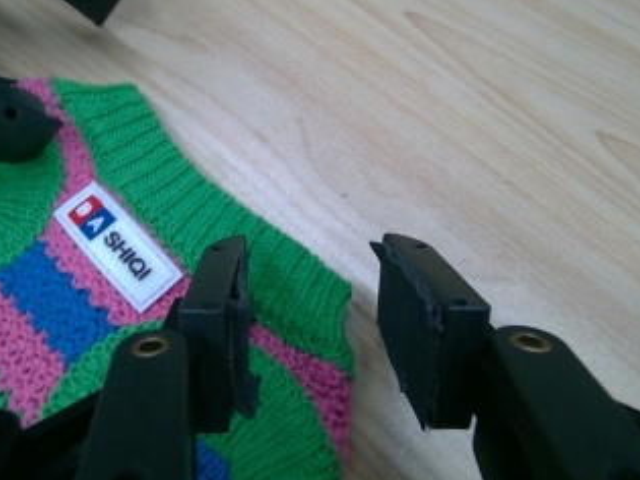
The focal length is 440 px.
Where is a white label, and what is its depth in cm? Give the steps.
Pixel: (120, 249)
Endpoints: (96, 264), (136, 226)
Span in pixels = √((136 − 96)² + (264 − 226)²) = 55 px
Actual span ≈ 1.2 cm
Distance from the camera = focal length × actual span / span in pixels = 440 × 1.2 / 55 = 9.6 cm
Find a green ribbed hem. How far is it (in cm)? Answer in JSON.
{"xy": [194, 214], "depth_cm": 11.0}
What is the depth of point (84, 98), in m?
0.13
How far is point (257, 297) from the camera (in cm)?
10.0
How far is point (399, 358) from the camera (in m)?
0.08
